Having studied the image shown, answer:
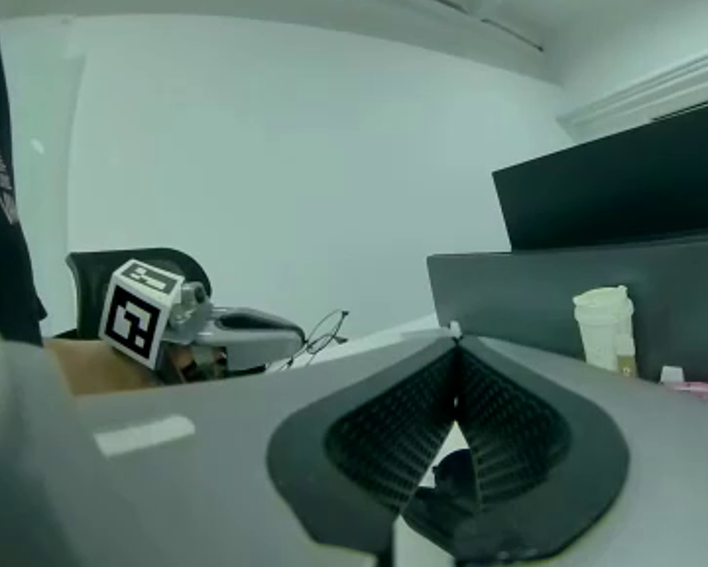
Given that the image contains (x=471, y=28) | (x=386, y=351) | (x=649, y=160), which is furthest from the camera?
(x=471, y=28)

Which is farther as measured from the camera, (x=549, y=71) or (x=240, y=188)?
(x=549, y=71)

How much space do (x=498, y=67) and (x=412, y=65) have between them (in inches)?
44.41

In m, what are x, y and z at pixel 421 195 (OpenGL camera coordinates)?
(0.440, 0.581, -1.922)

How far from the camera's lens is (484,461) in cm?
9.6

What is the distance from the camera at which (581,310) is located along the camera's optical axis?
1.192 feet

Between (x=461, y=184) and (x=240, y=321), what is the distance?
79.79 inches

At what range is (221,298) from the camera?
165.4 cm

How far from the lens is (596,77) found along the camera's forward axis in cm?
192.1

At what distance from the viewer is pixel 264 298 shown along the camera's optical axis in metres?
1.709

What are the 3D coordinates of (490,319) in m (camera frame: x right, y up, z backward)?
(0.329, -0.104, -0.705)

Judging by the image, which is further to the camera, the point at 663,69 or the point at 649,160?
the point at 663,69

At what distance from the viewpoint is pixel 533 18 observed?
2094 mm

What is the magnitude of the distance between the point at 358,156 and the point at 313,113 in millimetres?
397

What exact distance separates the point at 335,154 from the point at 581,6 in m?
3.295

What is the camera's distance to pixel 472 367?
10.0cm

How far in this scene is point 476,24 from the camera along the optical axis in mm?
2131

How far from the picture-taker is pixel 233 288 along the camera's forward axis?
1666mm

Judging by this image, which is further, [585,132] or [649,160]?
[585,132]

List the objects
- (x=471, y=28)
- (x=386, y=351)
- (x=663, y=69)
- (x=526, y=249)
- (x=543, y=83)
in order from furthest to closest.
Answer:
(x=543, y=83) > (x=471, y=28) > (x=663, y=69) > (x=526, y=249) > (x=386, y=351)

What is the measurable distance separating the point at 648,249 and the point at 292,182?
1.701 m

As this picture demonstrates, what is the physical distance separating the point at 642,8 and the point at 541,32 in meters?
1.363

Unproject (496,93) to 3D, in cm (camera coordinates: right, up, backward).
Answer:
(122.7, 171.1, -210.9)
